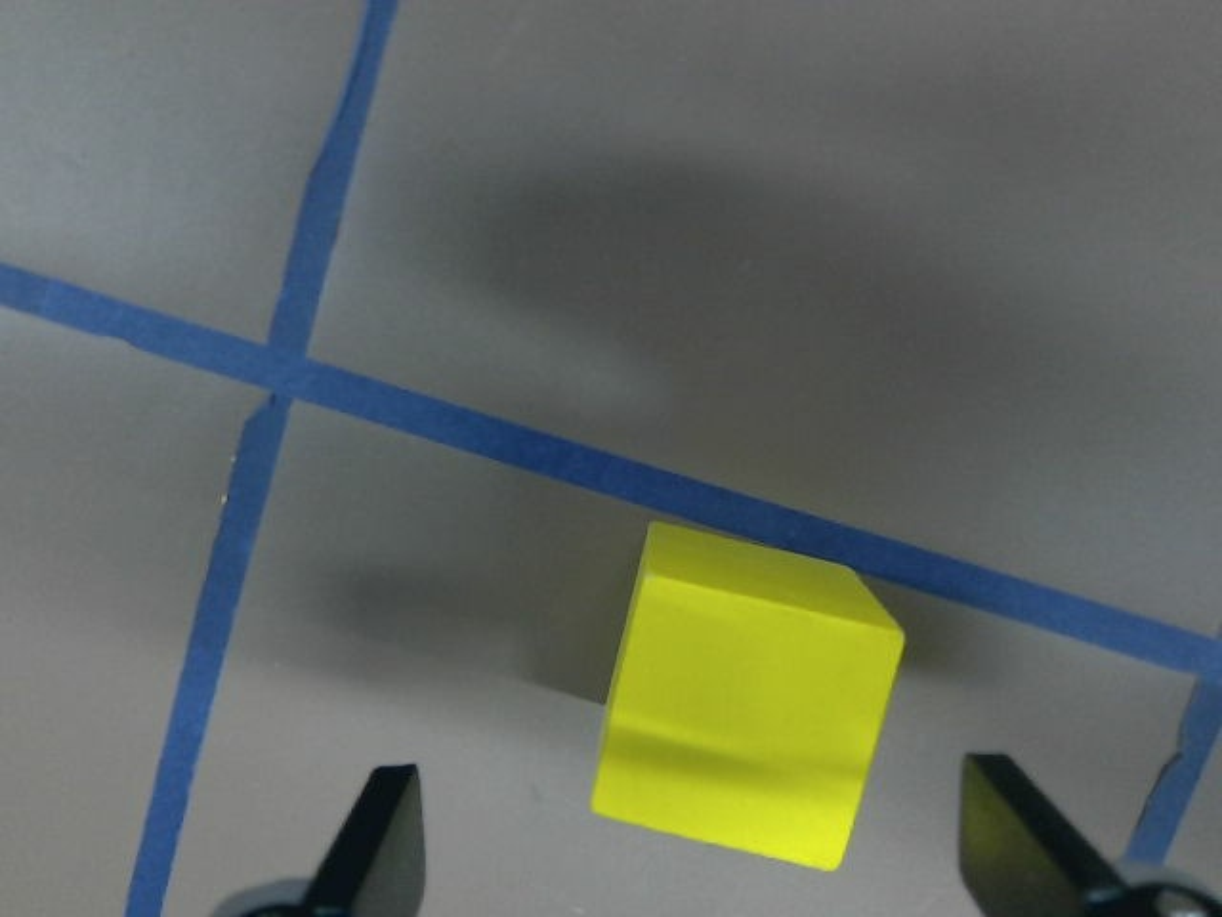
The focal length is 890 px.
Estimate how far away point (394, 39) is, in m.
0.195
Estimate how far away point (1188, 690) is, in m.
0.203
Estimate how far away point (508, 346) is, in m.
0.202
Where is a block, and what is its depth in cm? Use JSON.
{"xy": [743, 698], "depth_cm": 15.3}
